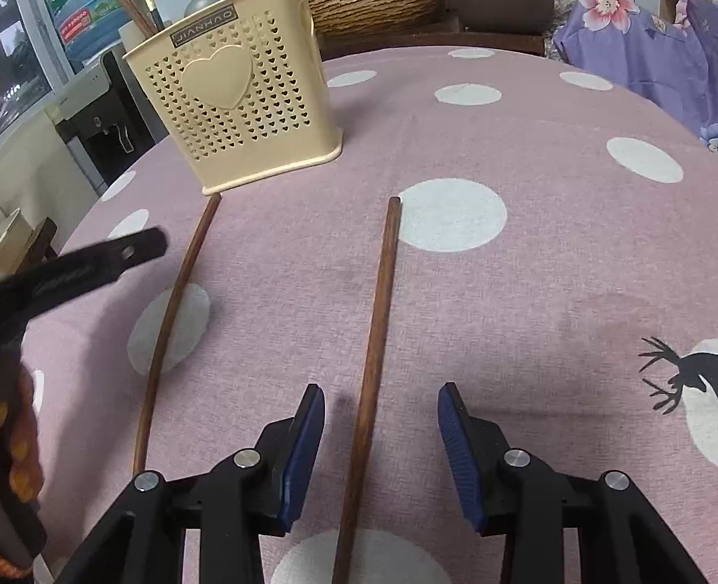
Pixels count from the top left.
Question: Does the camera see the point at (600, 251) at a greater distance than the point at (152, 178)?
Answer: No.

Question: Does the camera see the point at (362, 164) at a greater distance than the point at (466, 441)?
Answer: Yes.

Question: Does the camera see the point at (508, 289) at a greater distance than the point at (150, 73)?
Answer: No.

